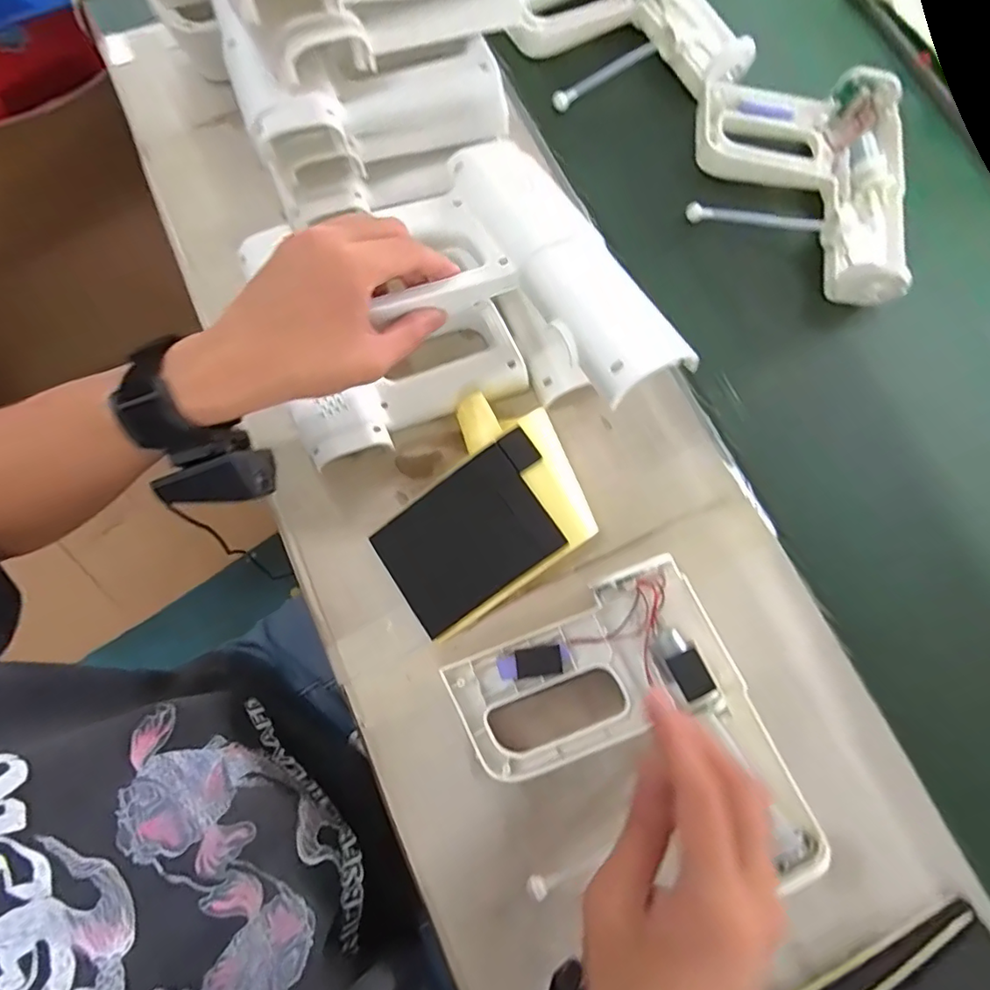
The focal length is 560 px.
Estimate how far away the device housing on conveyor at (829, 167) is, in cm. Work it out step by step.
Edge pixels: (859, 65), (859, 307)
Physical size: about 21.8 cm
Size in pixels = 307 - 65 = 242 px
Distance from the camera = focal length * physical size / size in pixels = 560 * 21.8 / 242 = 50.4 cm
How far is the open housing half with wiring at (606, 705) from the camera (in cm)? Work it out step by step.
Edge pixels: (610, 574), (788, 895)
Physical size: about 24.4 cm
Size in pixels = sqrt((788 - 610)^2 + (895 - 574)^2) = 367 px
Distance from the camera = focal length * physical size / size in pixels = 560 * 24.4 / 367 = 37.2 cm
